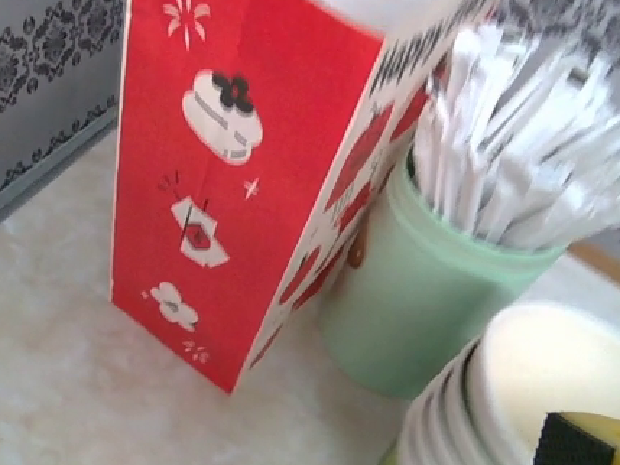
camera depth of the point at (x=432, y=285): 32.8 cm
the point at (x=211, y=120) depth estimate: 24.5 cm
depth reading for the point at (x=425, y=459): 24.9 cm
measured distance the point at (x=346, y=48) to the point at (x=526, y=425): 16.2 cm
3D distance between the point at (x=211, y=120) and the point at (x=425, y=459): 17.3 cm
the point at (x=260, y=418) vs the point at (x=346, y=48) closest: the point at (x=346, y=48)
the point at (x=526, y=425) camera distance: 23.4 cm
